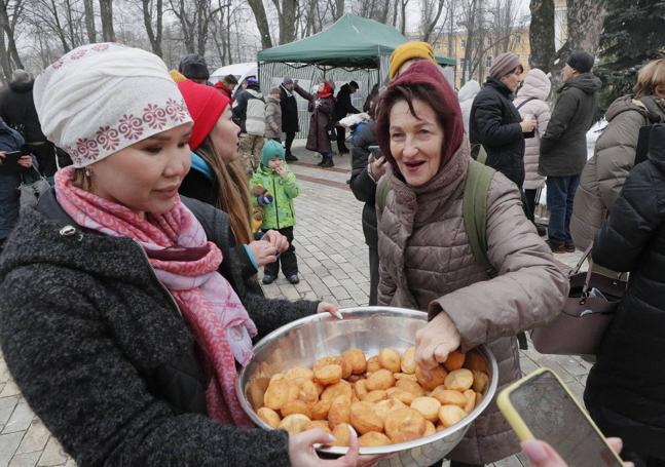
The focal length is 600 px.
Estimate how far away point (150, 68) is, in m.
1.038
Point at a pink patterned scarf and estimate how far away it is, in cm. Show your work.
Pixel: (183, 282)
Edge pixels: (72, 167), (249, 424)
Size in pixels = sqrt((249 - 72)^2 + (424 - 167)^2) = 312 px
True size ≈ 59.1 cm
Depth = focal length * true size / size in pixels = 600 * 59.1 / 312 = 113.7 cm
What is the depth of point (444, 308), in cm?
110.9
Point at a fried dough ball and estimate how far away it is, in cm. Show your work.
Pixel: (404, 425)
Edge pixels: (384, 427), (425, 422)
Size in pixels = sqrt((425 - 384)^2 + (427 - 422)^2) = 41 px
True size ≈ 7.3 cm
Depth = focal length * true size / size in pixels = 600 * 7.3 / 41 = 106.8 cm
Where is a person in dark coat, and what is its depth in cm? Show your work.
Pixel: (368, 192)
Edge pixels: (372, 305), (374, 95)
Size in pixels = sqrt((374 - 372)^2 + (305 - 95)^2) = 210 px
True size ≈ 86.3 cm
Depth = focal length * true size / size in pixels = 600 * 86.3 / 210 = 246.6 cm
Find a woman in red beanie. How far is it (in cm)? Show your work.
Pixel: (223, 177)
Edge pixels: (188, 80), (260, 292)
Size in pixels = sqrt((260 - 188)^2 + (292 - 80)^2) = 224 px
True size ≈ 64.2 cm
Depth = focal length * true size / size in pixels = 600 * 64.2 / 224 = 172.0 cm
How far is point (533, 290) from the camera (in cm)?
111.8
